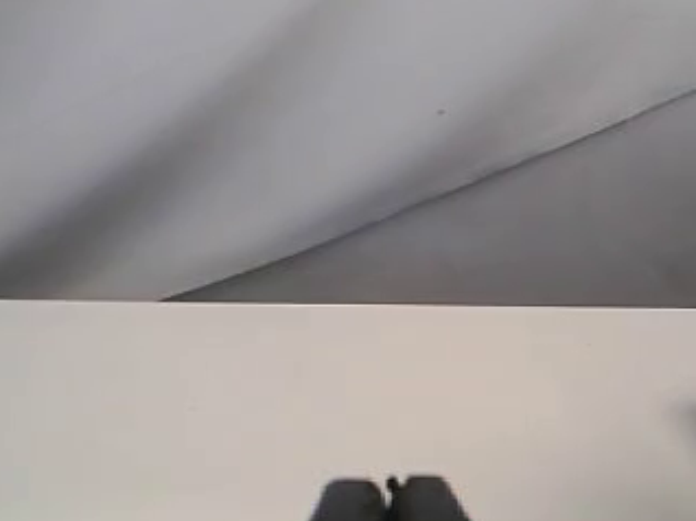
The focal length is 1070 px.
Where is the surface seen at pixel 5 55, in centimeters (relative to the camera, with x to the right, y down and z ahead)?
(-26.9, -16.0, 87.0)

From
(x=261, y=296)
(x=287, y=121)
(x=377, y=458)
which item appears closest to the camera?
(x=377, y=458)

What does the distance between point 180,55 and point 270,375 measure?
37.2 cm

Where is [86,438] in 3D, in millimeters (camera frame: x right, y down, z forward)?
(-132, 90, 546)

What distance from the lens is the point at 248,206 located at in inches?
37.62

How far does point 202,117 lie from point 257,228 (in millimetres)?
112

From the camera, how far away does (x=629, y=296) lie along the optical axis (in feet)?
3.509

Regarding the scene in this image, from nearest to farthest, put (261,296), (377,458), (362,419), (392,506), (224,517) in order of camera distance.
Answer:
1. (392,506)
2. (224,517)
3. (377,458)
4. (362,419)
5. (261,296)

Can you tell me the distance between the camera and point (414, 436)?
0.560 metres

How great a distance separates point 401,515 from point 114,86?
32.65 inches

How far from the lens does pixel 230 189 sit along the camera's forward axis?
94.6 centimetres

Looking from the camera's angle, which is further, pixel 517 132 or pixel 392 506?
pixel 517 132

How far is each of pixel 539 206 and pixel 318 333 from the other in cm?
40.4

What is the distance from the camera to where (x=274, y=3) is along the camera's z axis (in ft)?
2.924

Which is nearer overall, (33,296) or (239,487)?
(239,487)

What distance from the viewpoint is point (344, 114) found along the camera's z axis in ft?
3.077

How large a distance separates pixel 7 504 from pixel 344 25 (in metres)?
0.540

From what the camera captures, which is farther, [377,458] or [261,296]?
[261,296]

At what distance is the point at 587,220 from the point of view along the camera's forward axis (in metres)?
1.025

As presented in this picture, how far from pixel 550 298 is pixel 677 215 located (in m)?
0.145

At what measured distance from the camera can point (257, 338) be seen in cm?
66.2

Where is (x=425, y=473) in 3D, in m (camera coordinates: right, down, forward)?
(0.038, 0.106, 0.527)

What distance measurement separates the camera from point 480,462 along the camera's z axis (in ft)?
1.763
